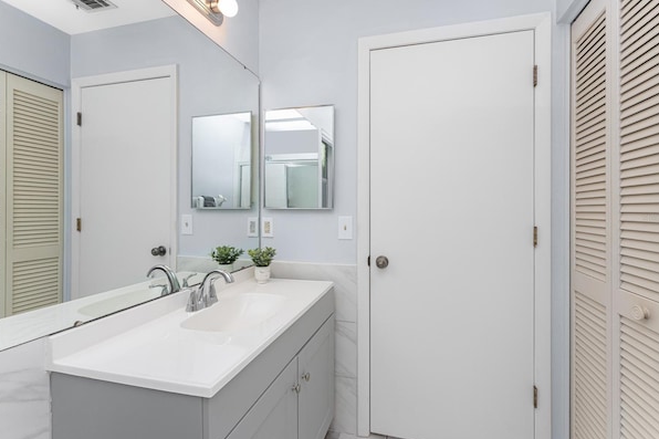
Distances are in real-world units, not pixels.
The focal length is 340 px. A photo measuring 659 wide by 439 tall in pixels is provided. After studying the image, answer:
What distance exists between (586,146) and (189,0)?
1.78 meters

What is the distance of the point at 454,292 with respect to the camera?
1.70 m

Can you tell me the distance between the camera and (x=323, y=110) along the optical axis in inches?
73.3

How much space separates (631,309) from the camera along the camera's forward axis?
1.06 m

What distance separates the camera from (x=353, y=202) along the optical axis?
185 cm

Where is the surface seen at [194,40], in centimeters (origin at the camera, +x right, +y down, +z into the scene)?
(-59, -78, 147)

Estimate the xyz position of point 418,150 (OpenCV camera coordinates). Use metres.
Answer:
(0.45, -0.35, 1.73)

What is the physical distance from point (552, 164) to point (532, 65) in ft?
1.55

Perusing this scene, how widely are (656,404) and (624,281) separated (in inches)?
14.3

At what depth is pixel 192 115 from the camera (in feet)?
4.84

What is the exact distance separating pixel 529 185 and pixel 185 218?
157 centimetres

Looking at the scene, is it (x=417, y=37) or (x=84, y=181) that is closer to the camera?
(x=84, y=181)

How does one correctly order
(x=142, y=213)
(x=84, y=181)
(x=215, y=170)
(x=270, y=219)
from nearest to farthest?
1. (x=84, y=181)
2. (x=142, y=213)
3. (x=215, y=170)
4. (x=270, y=219)

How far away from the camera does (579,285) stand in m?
1.46

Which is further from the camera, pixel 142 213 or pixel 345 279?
pixel 345 279

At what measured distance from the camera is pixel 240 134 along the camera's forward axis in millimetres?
1857

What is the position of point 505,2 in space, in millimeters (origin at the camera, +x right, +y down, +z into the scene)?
(848, -1043, 1631)

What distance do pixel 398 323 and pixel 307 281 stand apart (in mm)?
529

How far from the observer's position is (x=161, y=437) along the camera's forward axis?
2.68 ft

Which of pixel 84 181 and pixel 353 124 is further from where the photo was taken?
pixel 353 124

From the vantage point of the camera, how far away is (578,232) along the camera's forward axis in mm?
1476

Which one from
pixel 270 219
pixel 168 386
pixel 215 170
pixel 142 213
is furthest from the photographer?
pixel 270 219

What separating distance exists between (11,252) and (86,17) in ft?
2.32
